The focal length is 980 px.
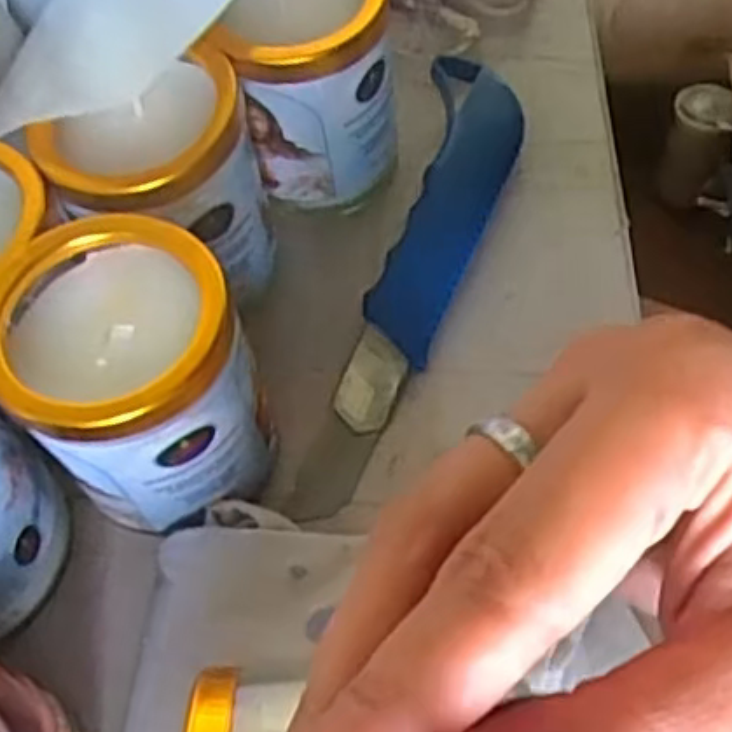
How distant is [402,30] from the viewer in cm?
40.3

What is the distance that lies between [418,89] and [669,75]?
696mm

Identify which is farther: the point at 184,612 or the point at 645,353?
the point at 184,612

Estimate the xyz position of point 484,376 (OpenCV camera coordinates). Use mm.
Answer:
(39, 3, 319)

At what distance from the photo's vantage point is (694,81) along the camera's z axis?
0.994 metres

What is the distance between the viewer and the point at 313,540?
0.919ft

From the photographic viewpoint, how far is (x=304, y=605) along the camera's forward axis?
0.270 m

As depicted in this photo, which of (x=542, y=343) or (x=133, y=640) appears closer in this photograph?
(x=133, y=640)

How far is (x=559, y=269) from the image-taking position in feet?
1.120

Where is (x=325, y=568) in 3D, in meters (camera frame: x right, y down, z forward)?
(-0.011, 0.056, 0.278)

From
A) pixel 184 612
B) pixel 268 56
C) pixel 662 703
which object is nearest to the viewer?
pixel 662 703

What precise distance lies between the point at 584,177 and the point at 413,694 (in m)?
0.272

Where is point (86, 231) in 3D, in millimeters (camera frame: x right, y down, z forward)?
(-72, -35, 258)

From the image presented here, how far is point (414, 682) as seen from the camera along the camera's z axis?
0.128m

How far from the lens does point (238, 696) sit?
225 millimetres

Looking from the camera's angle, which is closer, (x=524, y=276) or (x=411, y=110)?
(x=524, y=276)

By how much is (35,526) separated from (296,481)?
2.92 inches

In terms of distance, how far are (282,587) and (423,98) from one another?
211 millimetres

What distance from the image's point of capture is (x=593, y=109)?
378mm

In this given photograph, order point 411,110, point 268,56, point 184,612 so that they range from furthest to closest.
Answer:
point 411,110
point 268,56
point 184,612

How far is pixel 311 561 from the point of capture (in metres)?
0.277

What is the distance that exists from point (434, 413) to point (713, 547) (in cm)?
16.6

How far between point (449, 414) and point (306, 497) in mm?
52
